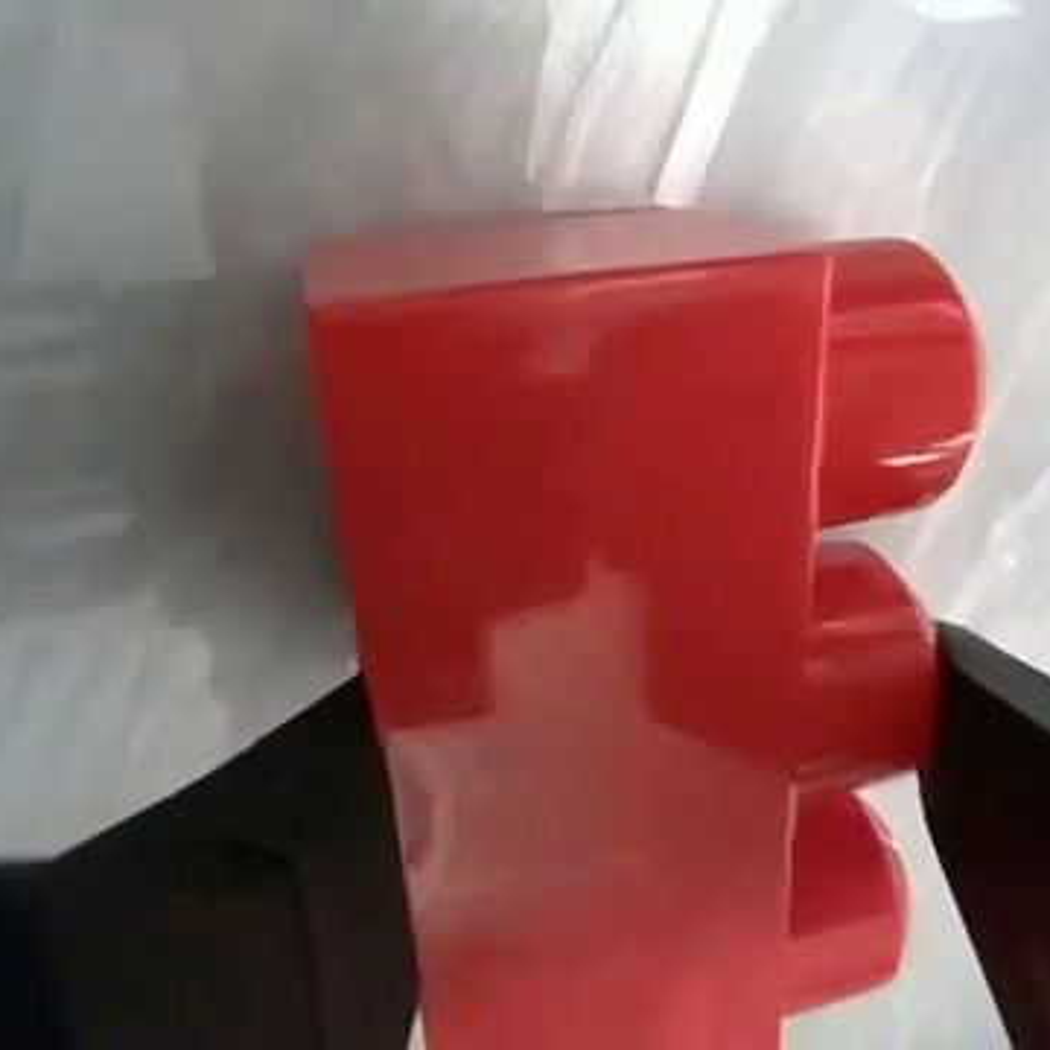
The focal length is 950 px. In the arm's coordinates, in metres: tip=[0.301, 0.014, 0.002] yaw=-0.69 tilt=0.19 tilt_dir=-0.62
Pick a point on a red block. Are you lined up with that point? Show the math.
Red block: pixel (590, 584)
Spot straight below the gripper: (673, 691)
Offset right in the picture ≈ -0.014 m
Offset up in the picture ≈ 0.021 m
Picture right, in the arm's axes = (cos(yaw), sin(yaw)) = (cos(-0.69), sin(-0.69)) = (0.771, -0.637)
Picture up, in the arm's axes = (-sin(yaw), cos(yaw)) = (0.637, 0.771)
Move = offset right * picture right + offset up * picture up = -0.014 * (0.771, -0.637) + 0.021 * (0.637, 0.771) = (0.003, 0.025) m
New position = tip + move = (0.301, 0.014) + (0.003, 0.025) = (0.304, 0.039) m
Length of the move = sqrt(0.003^2 + 0.025^2) = 0.025 m
Lined up (within 0.02 m)? 0.025 >= 0.02, so no
